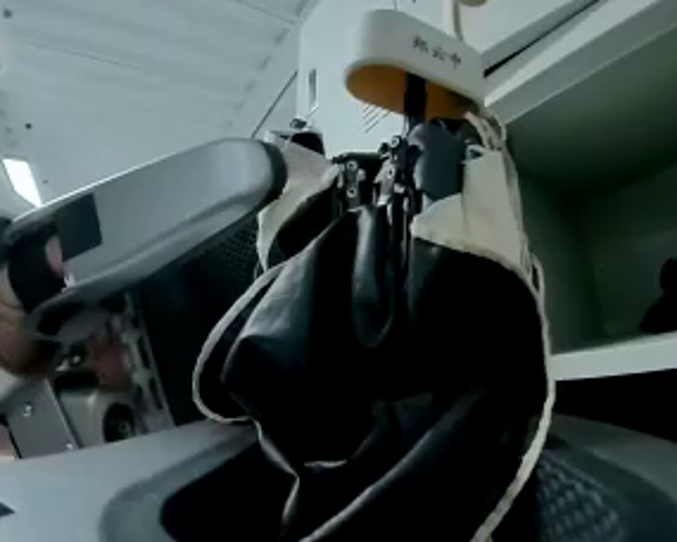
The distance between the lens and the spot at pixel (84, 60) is 1.77 metres.
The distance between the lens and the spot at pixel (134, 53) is 1.77 metres.
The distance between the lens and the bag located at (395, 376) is 0.09 metres.
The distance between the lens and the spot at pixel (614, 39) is 0.18 metres.
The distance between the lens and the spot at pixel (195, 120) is 2.46 metres.
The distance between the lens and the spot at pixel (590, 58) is 0.20 metres.
